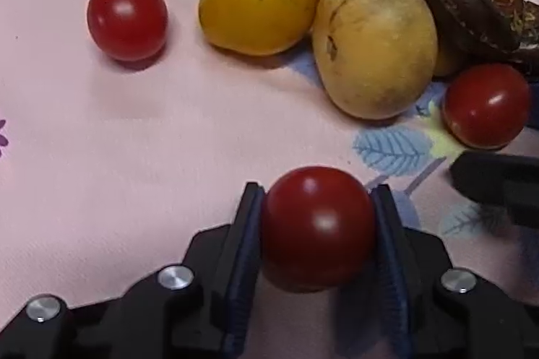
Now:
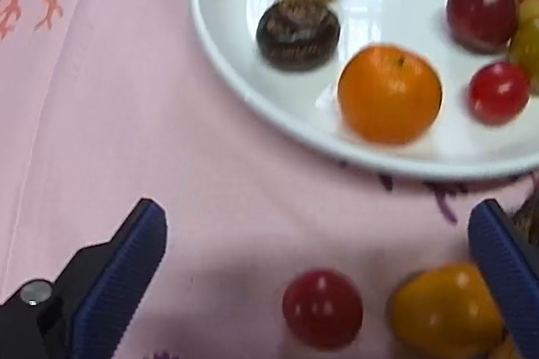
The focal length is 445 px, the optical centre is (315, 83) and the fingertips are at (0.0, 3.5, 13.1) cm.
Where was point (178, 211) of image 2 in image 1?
out of view
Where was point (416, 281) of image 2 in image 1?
out of view
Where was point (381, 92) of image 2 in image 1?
out of view
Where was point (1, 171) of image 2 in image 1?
out of view
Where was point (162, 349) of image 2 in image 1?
out of view
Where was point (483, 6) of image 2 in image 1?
out of view
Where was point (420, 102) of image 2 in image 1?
out of view
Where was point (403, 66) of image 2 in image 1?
out of view
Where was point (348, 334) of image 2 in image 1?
[154, 41]
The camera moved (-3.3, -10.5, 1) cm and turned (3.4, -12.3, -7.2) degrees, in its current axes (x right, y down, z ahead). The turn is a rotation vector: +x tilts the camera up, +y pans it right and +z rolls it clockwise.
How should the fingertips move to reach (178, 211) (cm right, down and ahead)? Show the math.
In image 1: out of view, so can't triangulate
Depth by eye ≈ 18.4 cm
Right of the camera ≈ -6.0 cm
Down from the camera ≈ 5.7 cm
From the fingertips = (right, down, depth) - fingertips = (-6.0, 5.7, 18.4) - (0.0, 3.5, 13.1) = (-6.0, 2.2, 5.3) cm
Between the fingers? no
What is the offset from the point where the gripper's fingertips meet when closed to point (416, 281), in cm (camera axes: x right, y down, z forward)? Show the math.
In image 1: out of view, so can't triangulate
Depth by eye ≈ 14.7 cm
Right of the camera ≈ 3.7 cm
Down from the camera ≈ 7.2 cm
From the fingertips = (right, down, depth) - fingertips = (3.7, 7.2, 14.7) - (0.0, 3.5, 13.1) = (3.7, 3.7, 1.6) cm
Between the fingers? no
